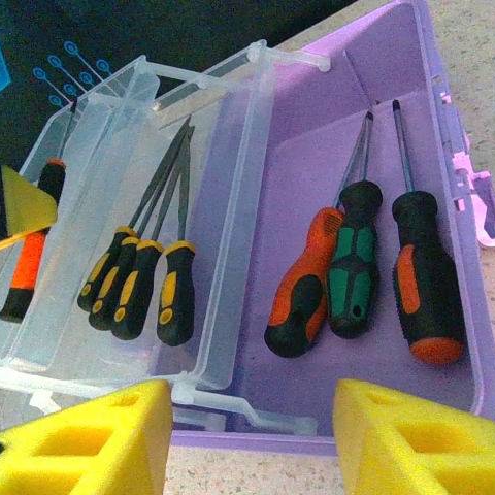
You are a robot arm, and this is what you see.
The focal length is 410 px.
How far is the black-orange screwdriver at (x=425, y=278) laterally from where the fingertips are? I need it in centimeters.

8.4 centimeters to the right.

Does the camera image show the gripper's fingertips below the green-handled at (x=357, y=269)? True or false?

True.

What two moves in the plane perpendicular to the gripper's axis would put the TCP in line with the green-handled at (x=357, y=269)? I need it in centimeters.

5.9 centimeters to the right; 3.4 centimeters down.

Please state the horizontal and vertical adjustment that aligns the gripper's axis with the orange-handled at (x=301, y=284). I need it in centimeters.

3.0 centimeters to the right; 4.9 centimeters down.

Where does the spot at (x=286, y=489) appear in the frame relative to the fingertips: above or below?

Below.

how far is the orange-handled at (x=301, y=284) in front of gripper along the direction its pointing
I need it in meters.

0.134 meters.

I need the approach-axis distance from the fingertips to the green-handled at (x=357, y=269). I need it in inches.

4.9 inches.

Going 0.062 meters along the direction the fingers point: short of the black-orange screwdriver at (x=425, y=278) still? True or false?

True.

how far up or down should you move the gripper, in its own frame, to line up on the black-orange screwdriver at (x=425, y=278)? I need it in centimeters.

2.5 centimeters down.

